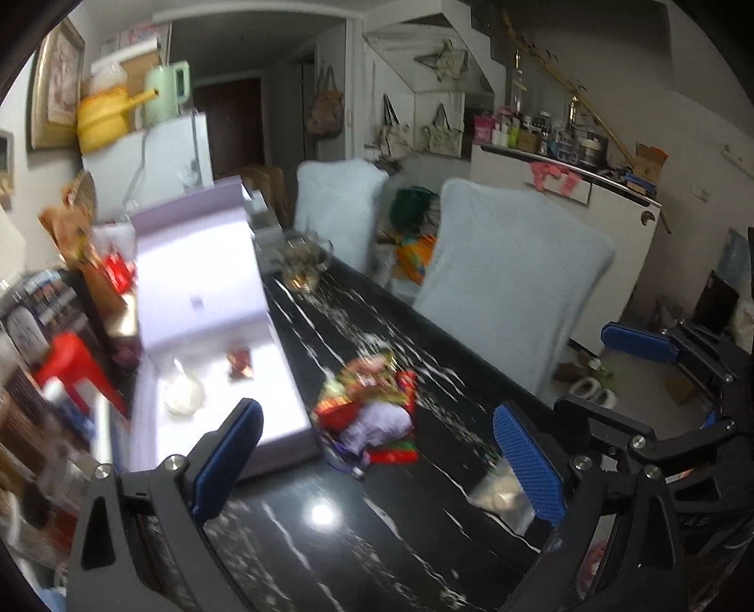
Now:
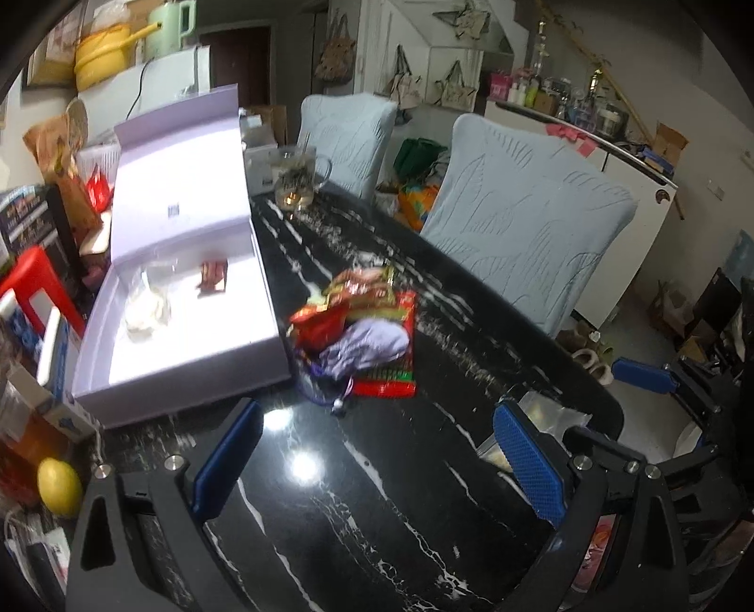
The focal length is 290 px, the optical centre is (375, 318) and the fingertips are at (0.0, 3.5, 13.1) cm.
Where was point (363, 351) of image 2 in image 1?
[376, 433]
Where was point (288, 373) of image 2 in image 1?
[316, 448]
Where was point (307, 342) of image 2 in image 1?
[329, 426]
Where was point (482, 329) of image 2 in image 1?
[472, 398]
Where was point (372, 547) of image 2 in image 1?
[391, 574]
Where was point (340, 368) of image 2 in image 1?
[358, 445]
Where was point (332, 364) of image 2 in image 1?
[352, 442]
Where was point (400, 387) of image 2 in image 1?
[406, 454]
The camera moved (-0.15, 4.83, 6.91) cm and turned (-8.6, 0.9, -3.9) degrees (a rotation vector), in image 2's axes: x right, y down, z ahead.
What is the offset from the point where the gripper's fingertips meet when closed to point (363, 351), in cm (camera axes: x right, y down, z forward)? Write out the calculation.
In image 1: (376, 433)
Lens distortion: too large to triangulate
Estimated depth: about 23.4 cm
Right of the camera = (x - centre x) * depth / focal length = (363 - 375) * 23.4 / 290 = -1.0 cm
Down from the camera = (y - centre y) * depth / focal length = (351 - 318) * 23.4 / 290 = 2.7 cm
From the fingertips = (right, down, depth) - fingertips = (-1.0, 2.7, 23.4) - (0.0, 3.5, 13.1) = (-1.0, -0.8, 10.3) cm
Between the fingers? no
